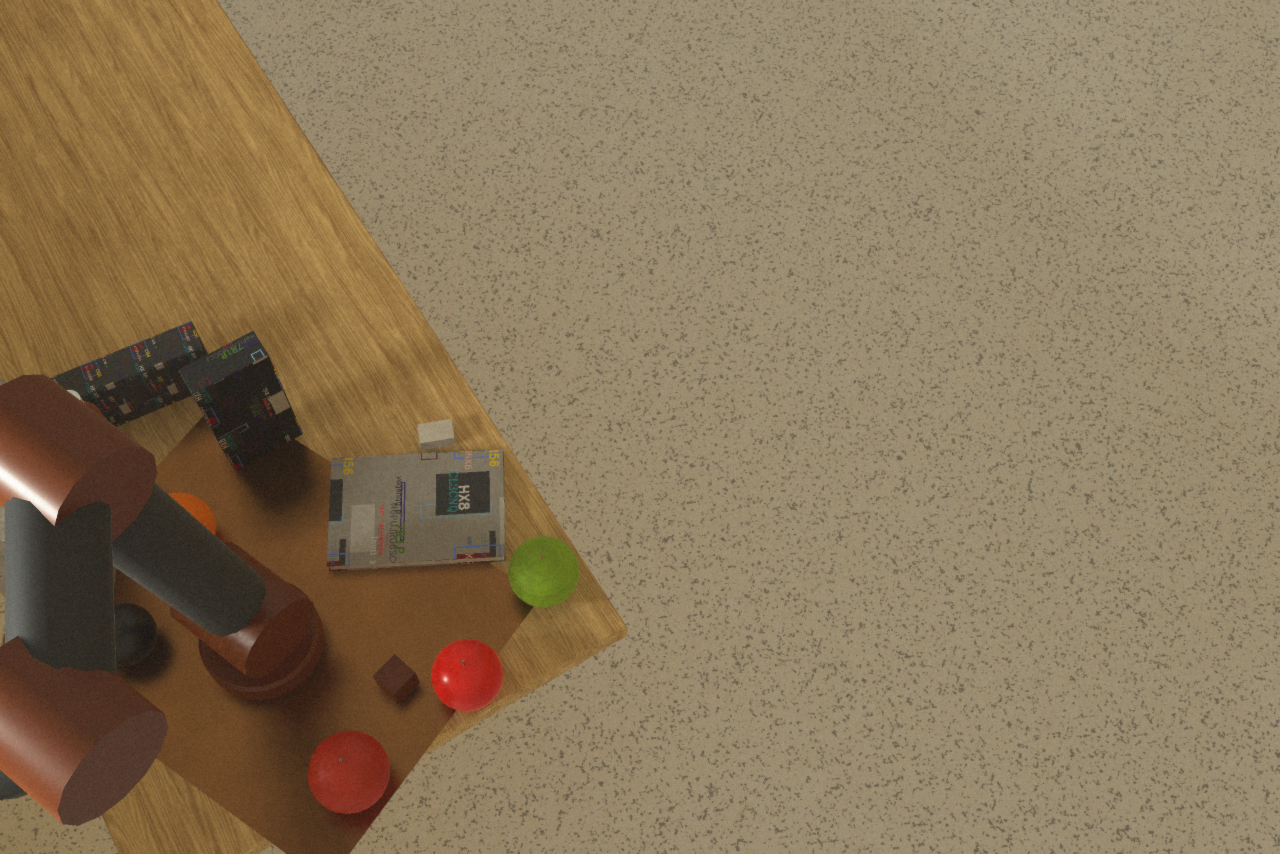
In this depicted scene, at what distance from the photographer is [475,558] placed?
1618 mm

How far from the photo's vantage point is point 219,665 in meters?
1.53

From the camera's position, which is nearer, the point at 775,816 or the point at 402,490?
the point at 402,490

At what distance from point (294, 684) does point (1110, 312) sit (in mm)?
1587

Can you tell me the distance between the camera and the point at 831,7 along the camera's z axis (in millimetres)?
2846

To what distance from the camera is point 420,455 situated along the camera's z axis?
1673 mm

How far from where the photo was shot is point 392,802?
2.12 meters

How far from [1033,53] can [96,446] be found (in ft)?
7.19

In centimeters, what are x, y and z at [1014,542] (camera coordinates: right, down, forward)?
(59.0, 18.2, 231.2)

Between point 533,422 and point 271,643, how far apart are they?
99.6 centimetres

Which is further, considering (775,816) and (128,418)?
(775,816)

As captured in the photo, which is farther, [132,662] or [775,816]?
[775,816]

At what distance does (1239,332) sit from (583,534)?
1.17 m

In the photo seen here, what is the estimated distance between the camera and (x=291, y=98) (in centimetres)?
274.3

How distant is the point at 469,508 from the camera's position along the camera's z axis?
5.384 feet

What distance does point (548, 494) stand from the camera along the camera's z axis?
92.70 inches

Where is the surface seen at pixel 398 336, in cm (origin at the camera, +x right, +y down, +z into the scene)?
(-29.0, -10.9, 176.5)
